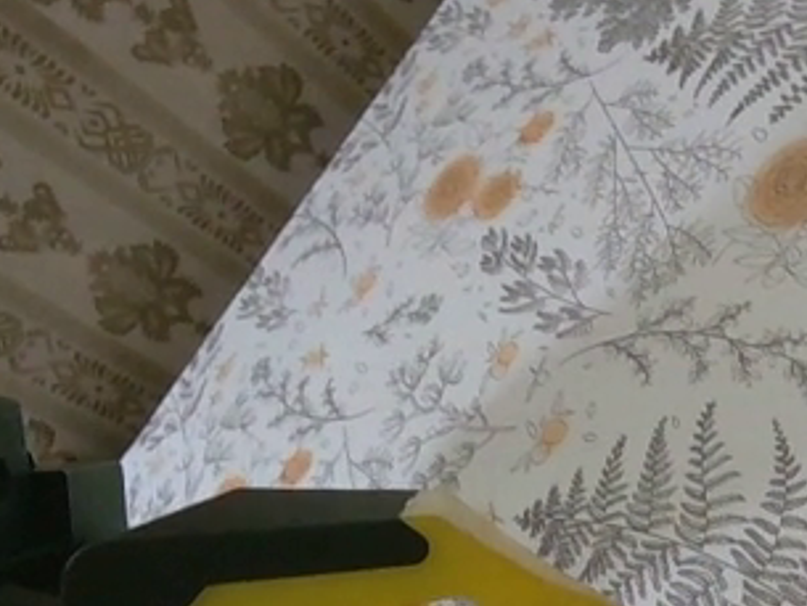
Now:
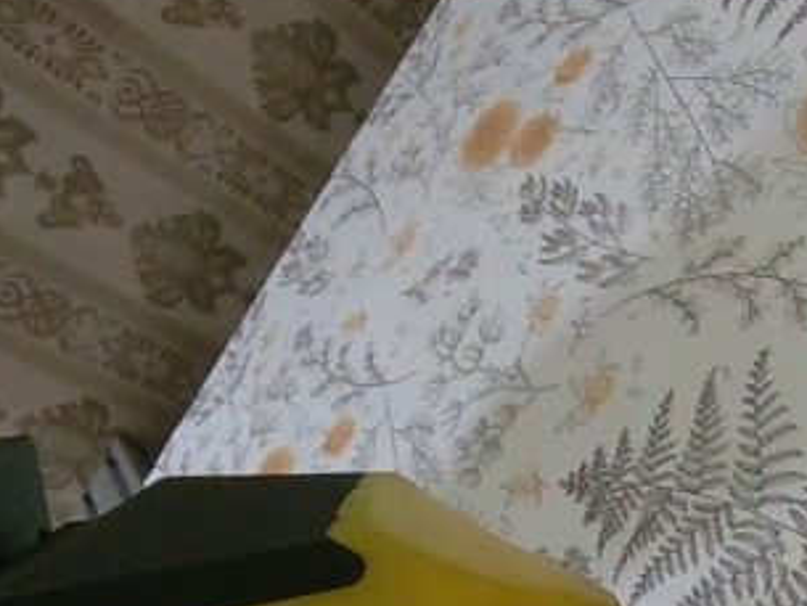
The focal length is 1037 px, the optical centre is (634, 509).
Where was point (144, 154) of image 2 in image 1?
[106, 184]
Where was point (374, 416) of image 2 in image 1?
[332, 449]
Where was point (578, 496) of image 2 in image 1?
[532, 531]
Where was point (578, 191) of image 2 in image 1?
[537, 246]
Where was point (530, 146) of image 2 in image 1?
[492, 201]
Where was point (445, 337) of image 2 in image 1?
[405, 377]
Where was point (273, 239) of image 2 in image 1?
[230, 272]
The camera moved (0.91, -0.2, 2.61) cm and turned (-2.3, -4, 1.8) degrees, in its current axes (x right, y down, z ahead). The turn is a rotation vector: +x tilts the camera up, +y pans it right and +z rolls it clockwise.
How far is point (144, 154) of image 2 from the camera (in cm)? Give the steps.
Match in image 1: (106, 184)
Lens distortion: small
Corrected for the turn = (106, 184) rotated by (2.3, 4, -1.8) degrees = (178, 165)
Disparity in x = 178 - 144 = 34 px
Pixels from centre = 178 - 634 = -456 px
Depth = (focal length · move right - pixels from centre · move ahead) / disparity = (1037 · 0.91 - (-456) · 2.61) / 34 = (943.67 - (-1190.16)) / 34 = 2133.83 / 34 = 62.8 cm
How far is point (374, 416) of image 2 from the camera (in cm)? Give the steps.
Match in image 1: (332, 449)
Lens distortion: small
Corrected for the turn = (332, 449) rotated by (2.3, 4, -1.8) degrees = (406, 417)
Disparity in x = 406 - 374 = 32 px
Pixels from centre = 406 - 634 = -228 px
Depth = (focal length · move right - pixels from centre · move ahead) / disparity = (1037 · 0.91 - (-228) · 2.61) / 32 = (943.67 - (-595.08)) / 32 = 1538.75 / 32 = 48.1 cm
